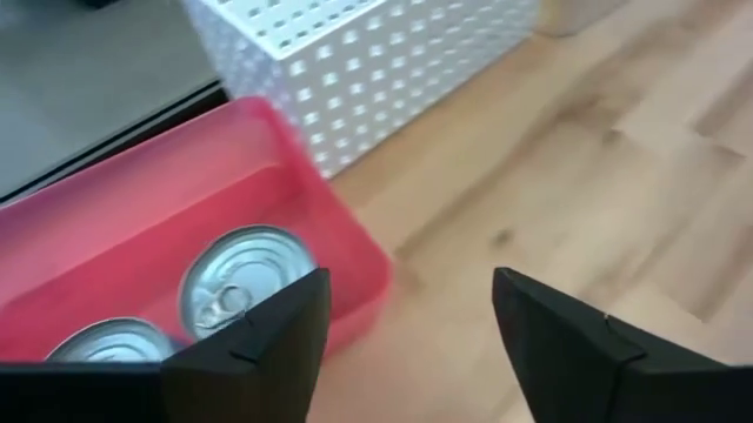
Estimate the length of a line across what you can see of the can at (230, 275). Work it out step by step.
True size ≈ 8.2 cm
Endpoints: (178, 310), (294, 235)
Size in the image = √((294 - 178)² + (310 - 235)²) = 138 px
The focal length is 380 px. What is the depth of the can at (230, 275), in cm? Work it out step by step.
Distance = focal length × true size / size in the image = 380 × 8.2 / 138 = 22.6 cm
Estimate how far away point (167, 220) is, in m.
0.305
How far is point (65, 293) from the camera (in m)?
0.276
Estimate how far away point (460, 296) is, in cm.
25.9
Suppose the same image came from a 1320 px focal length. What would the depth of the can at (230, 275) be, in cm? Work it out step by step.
Distance = focal length × true size / size in the image = 1320 × 8.2 / 138 = 78.4 cm
